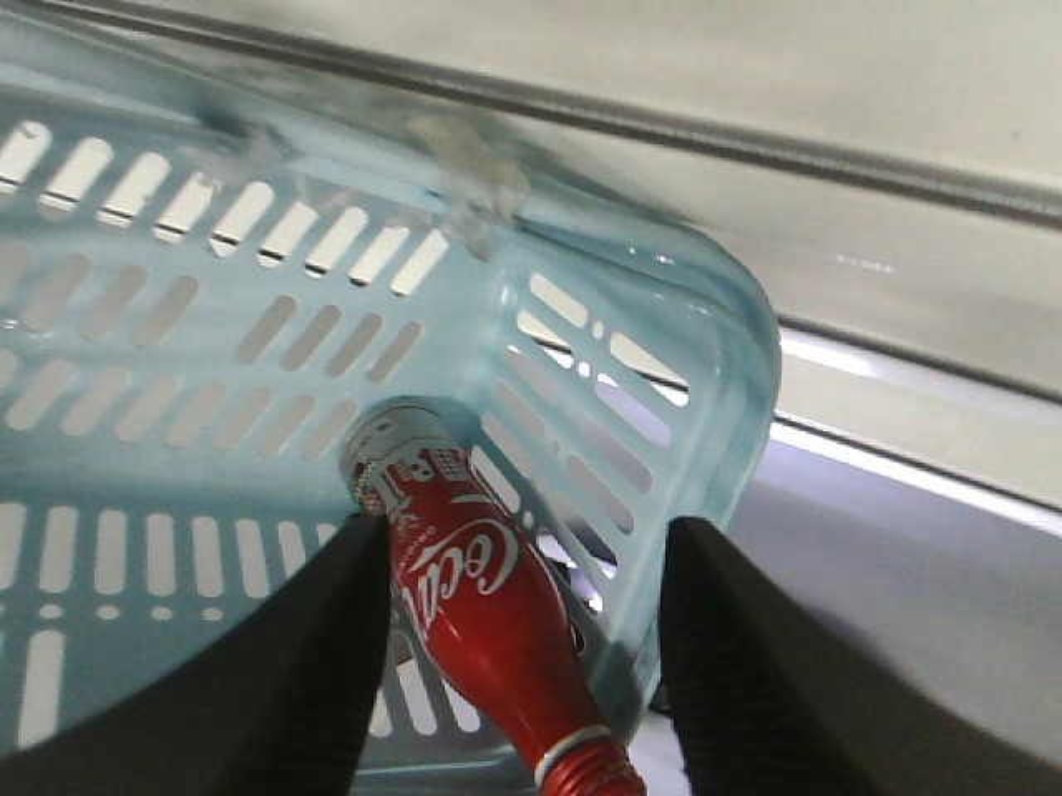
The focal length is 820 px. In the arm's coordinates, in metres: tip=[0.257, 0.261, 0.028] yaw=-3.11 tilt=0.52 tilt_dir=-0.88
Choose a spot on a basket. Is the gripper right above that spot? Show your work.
Basket: at (238, 269)
Going straight down, the gripper lands at: (667, 486)
Gap right in the picture ≈ -0.151 m
Gap up in the picture ≈ 0.069 m
Picture right, in the arm's axes = (cos(yaw), sin(yaw)) = (cos(-3.11), sin(-3.11)) = (-1.000, -0.032)
Picture up, in the arm's axes = (-sin(yaw), cos(yaw)) = (0.032, -1.000)
Move = gap right × picture right + gap up × picture up = -0.151 × (-1.000, -0.032) + 0.069 × (0.032, -1.000) = (0.153, -0.064) m
Target = tip + move = (0.257, 0.261) + (0.153, -0.064) = (0.410, 0.197) m
Length of the move = √(0.153² + (-0.064)²) = 0.166 m
Lined up (within 0.02 m)? 0.166 ≥ 0.02, so no
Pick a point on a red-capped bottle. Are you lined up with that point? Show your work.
Red-capped bottle: at (477, 589)
Going straight down, the gripper lands at: (667, 486)
Gap right in the picture ≈ -0.059 m
Gap up in the picture ≈ -0.036 m
Picture right, in the arm's axes = (cos(yaw), sin(yaw)) = (cos(-3.11), sin(-3.11)) = (-1.000, -0.032)
Picture up, in the arm's axes = (-sin(yaw), cos(yaw)) = (0.032, -1.000)
Move = gap right × picture right + gap up × picture up = -0.059 × (-1.000, -0.032) + (-0.036) × (0.032, -1.000) = (0.058, 0.038) m
Target = tip + move = (0.257, 0.261) + (0.058, 0.038) = (0.315, 0.299) m
Length of the move = √(0.058² + 0.038²) = 0.069 m
Lined up (within 0.02 m)? 0.069 ≥ 0.02, so no
